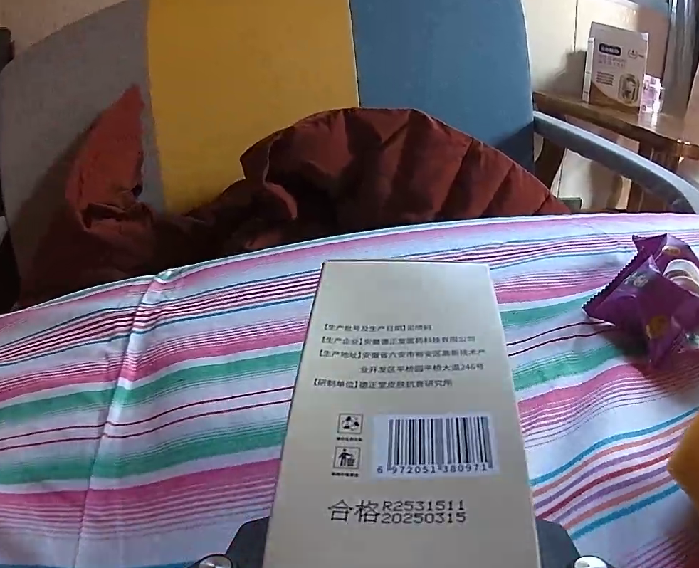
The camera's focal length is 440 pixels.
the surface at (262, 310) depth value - 25.1 cm
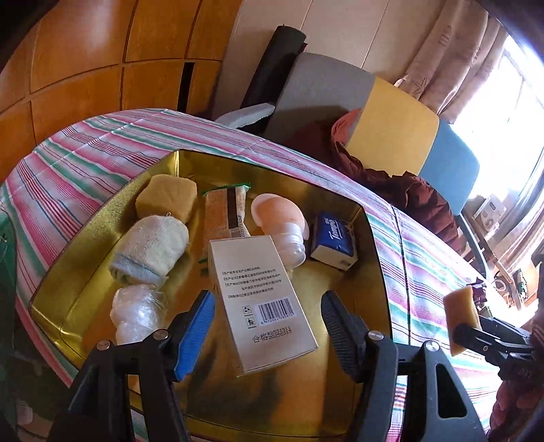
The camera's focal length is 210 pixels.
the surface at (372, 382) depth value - 4.9 cm
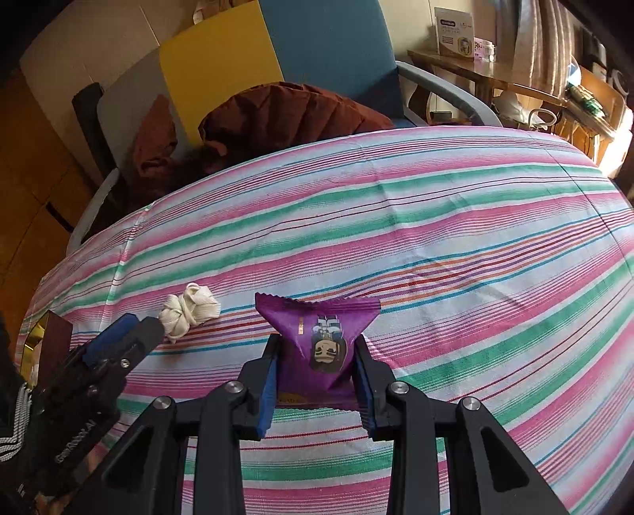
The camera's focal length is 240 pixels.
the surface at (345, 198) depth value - 22.9 cm
